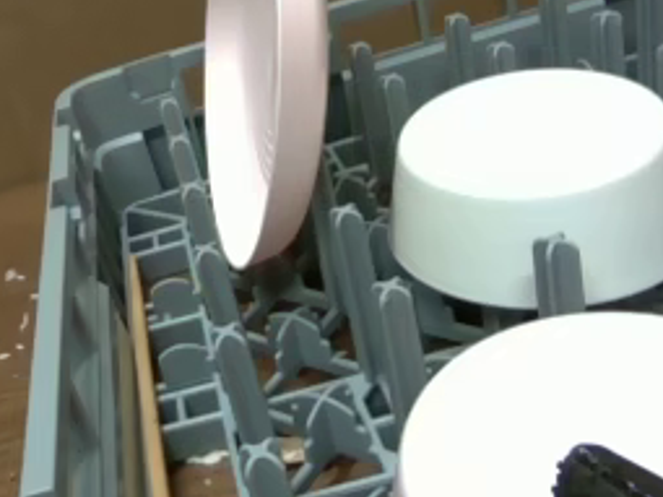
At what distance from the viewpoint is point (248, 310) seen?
0.407 meters

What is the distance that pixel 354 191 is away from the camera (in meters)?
0.453

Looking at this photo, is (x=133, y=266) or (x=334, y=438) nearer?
(x=334, y=438)

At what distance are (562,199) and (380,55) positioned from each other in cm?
21.8

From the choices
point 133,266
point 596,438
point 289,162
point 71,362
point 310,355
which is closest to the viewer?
point 596,438

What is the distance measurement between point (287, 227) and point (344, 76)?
16.7 centimetres

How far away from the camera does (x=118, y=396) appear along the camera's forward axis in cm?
31.1

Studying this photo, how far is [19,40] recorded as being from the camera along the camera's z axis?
21.97 inches

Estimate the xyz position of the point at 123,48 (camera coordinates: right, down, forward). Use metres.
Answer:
(-0.146, -0.141, 0.575)

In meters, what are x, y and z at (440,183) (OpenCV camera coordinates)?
(0.038, -0.024, 0.323)

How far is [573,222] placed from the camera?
1.013ft

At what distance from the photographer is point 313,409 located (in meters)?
0.317

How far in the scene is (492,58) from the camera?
1.551 ft

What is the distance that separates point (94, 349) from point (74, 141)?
155 millimetres

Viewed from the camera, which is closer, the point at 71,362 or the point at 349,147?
the point at 71,362

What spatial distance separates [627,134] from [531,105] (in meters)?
0.040

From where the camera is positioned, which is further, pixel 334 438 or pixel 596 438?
pixel 334 438

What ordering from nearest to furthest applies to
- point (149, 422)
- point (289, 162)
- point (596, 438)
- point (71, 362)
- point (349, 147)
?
1. point (596, 438)
2. point (71, 362)
3. point (289, 162)
4. point (149, 422)
5. point (349, 147)

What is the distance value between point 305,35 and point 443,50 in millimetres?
210

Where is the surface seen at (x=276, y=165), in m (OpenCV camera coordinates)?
(-0.021, -0.030, 0.310)

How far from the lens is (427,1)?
1.637 ft

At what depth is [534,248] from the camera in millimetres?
312

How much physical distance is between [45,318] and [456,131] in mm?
172
